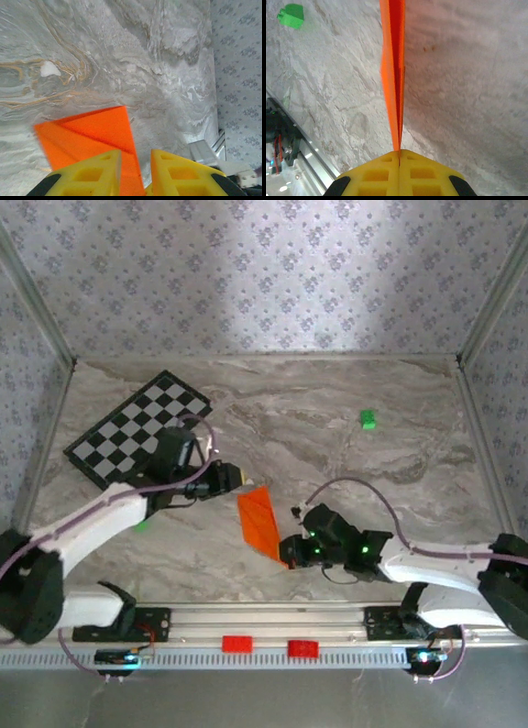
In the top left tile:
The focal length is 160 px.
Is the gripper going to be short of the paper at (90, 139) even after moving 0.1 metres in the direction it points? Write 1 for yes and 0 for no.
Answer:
0
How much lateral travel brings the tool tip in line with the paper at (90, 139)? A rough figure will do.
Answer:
Estimate: 2 inches left.
